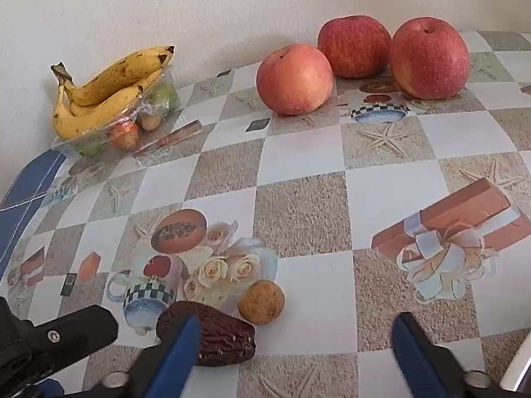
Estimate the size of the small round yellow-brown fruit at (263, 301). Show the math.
Physical size: about 2.5 cm
Edges: (248, 321), (276, 285)
Size in the image = sqrt((276 - 248)^2 + (321 - 285)^2) = 46 px
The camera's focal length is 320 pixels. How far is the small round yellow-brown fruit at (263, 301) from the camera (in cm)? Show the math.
Distance from the camera = focal length * physical size / size in the image = 320 * 2.5 / 46 = 17.4 cm
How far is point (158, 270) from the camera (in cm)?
22.1
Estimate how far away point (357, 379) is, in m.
0.146
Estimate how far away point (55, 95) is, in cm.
41.6
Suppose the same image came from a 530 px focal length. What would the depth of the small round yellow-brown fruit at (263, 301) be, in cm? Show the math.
Distance from the camera = focal length * physical size / size in the image = 530 * 2.5 / 46 = 28.8 cm
